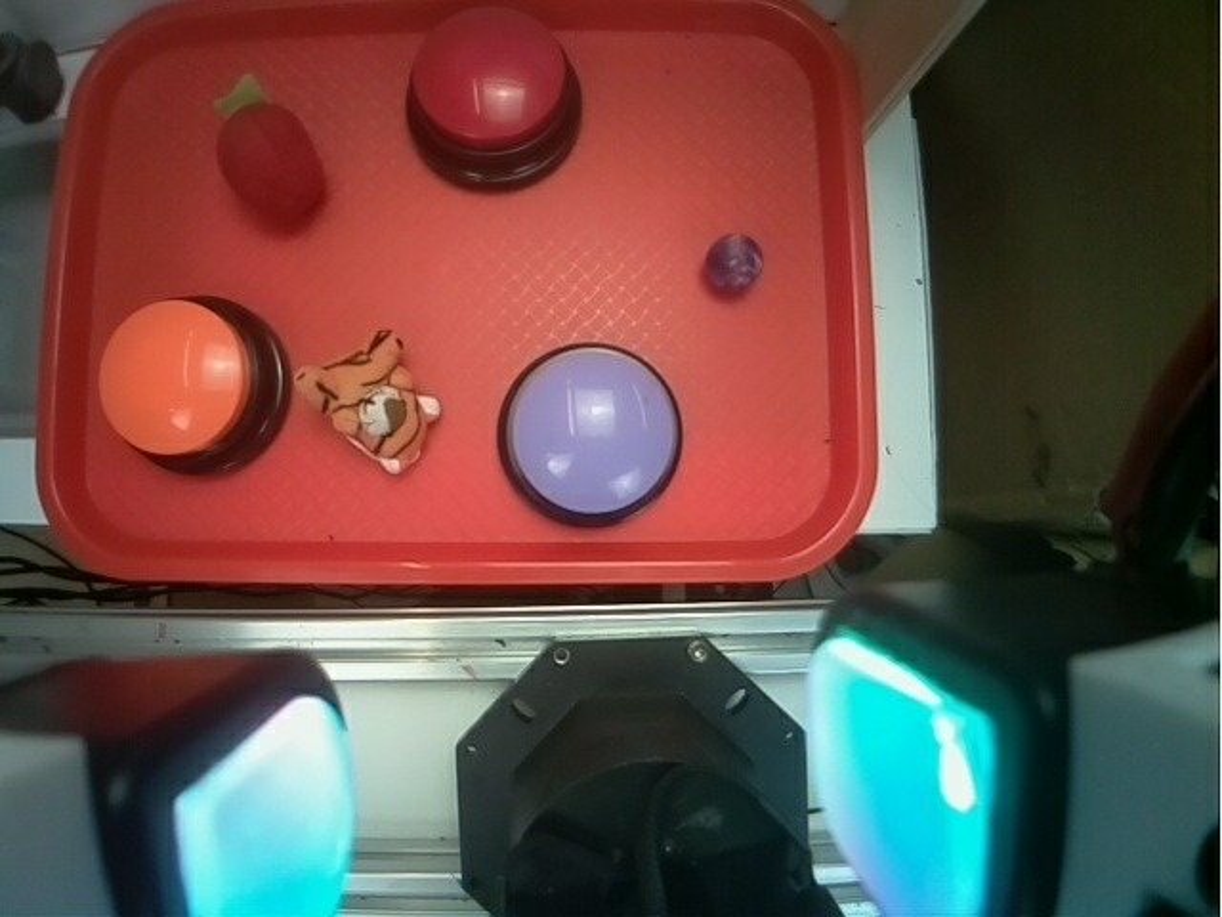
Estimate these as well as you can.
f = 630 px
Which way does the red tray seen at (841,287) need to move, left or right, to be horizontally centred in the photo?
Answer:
Left
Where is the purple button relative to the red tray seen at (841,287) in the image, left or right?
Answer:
Left
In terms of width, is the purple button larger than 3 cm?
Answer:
Yes
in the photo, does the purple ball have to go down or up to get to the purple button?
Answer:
Down
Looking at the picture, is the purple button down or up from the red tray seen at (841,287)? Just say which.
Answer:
Down
